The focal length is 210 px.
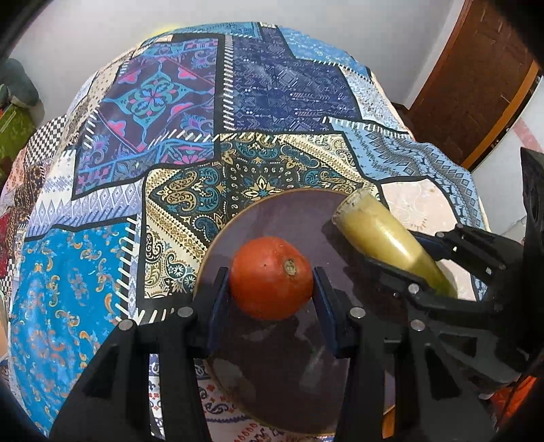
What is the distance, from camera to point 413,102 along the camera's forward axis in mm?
1503

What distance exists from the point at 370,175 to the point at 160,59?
359mm

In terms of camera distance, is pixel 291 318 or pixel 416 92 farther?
pixel 416 92

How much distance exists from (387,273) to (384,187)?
118mm

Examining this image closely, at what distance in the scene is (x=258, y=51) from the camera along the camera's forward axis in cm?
27.4

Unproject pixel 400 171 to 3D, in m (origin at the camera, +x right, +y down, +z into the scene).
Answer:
(0.152, -0.057, 0.212)

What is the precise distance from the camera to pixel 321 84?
0.921 ft

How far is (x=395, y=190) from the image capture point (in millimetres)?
200

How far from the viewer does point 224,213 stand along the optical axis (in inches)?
6.64

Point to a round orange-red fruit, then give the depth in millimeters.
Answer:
(270, 277), 94 millimeters

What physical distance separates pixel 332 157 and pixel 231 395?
0.791 ft

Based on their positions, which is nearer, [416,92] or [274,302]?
[274,302]

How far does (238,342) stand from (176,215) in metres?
0.10

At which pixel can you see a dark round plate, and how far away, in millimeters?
(272, 218), 158 millimeters

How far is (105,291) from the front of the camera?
0.12 metres

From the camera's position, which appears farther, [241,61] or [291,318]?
[241,61]

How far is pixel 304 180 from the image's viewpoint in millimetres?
209

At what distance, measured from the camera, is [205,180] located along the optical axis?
0.17 metres

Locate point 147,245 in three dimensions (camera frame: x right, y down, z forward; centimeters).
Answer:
(-10.2, 2.1, 14.7)
